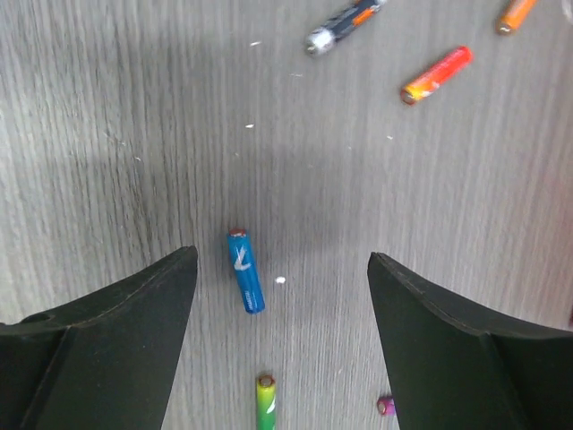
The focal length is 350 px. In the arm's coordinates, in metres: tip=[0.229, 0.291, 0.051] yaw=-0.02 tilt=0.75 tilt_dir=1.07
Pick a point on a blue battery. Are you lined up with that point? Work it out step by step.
Blue battery: pixel (242, 254)
Where the gripper would land if lowered straight down: (259, 239)
Offset right in the picture ≈ -0.011 m
Offset up in the picture ≈ -0.004 m
Picture right, in the arm's axes = (cos(yaw), sin(yaw)) = (cos(-0.02), sin(-0.02)) = (1.000, -0.020)
Picture up, in the arm's axes = (-sin(yaw), cos(yaw)) = (0.020, 1.000)
Move = offset right * picture right + offset up * picture up = -0.011 * (1.000, -0.020) + (-0.004) * (0.020, 1.000) = (-0.011, -0.004) m
Target = tip + move = (0.229, 0.291) + (-0.011, -0.004) = (0.218, 0.287) m
Distance to move = sqrt((-0.011)^2 + (-0.004)^2) = 0.012 m
Lined up (within 0.02 m)? 0.012 < 0.02, so yes
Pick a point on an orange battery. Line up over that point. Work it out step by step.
Orange battery: pixel (458, 58)
Where the gripper would land if lowered straight down: (259, 239)
Offset right in the picture ≈ 0.105 m
Offset up in the picture ≈ 0.090 m
Picture right, in the arm's axes = (cos(yaw), sin(yaw)) = (cos(-0.02), sin(-0.02)) = (1.000, -0.020)
Picture up, in the arm's axes = (-sin(yaw), cos(yaw)) = (0.020, 1.000)
Move = offset right * picture right + offset up * picture up = 0.105 * (1.000, -0.020) + 0.090 * (0.020, 1.000) = (0.107, 0.088) m
Target = tip + move = (0.229, 0.291) + (0.107, 0.088) = (0.336, 0.379) m
Distance to move = sqrt(0.107^2 + 0.088^2) = 0.139 m
Already lined up (within 0.02 m)? 0.139 >= 0.02, so no
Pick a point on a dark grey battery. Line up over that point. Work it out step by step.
Dark grey battery: pixel (320, 40)
Where the gripper would land if lowered straight down: (259, 239)
Offset right in the picture ≈ 0.024 m
Offset up in the picture ≈ 0.091 m
Picture right, in the arm's axes = (cos(yaw), sin(yaw)) = (cos(-0.02), sin(-0.02)) = (1.000, -0.020)
Picture up, in the arm's axes = (-sin(yaw), cos(yaw)) = (0.020, 1.000)
Move = offset right * picture right + offset up * picture up = 0.024 * (1.000, -0.020) + 0.091 * (0.020, 1.000) = (0.026, 0.091) m
Target = tip + move = (0.229, 0.291) + (0.026, 0.091) = (0.255, 0.382) m
Distance to move = sqrt(0.026^2 + 0.091^2) = 0.095 m
Already lined up (within 0.02 m)? 0.095 >= 0.02, so no
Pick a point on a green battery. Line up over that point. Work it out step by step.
Green battery: pixel (265, 381)
Where the gripper would land if lowered straight down: (259, 239)
Offset right in the picture ≈ 0.003 m
Offset up in the picture ≈ -0.081 m
Picture right, in the arm's axes = (cos(yaw), sin(yaw)) = (cos(-0.02), sin(-0.02)) = (1.000, -0.020)
Picture up, in the arm's axes = (-sin(yaw), cos(yaw)) = (0.020, 1.000)
Move = offset right * picture right + offset up * picture up = 0.003 * (1.000, -0.020) + (-0.081) * (0.020, 1.000) = (0.001, -0.081) m
Target = tip + move = (0.229, 0.291) + (0.001, -0.081) = (0.230, 0.210) m
Distance to move = sqrt(0.001^2 + (-0.081)^2) = 0.081 m
Already lined up (within 0.02 m)? 0.081 >= 0.02, so no
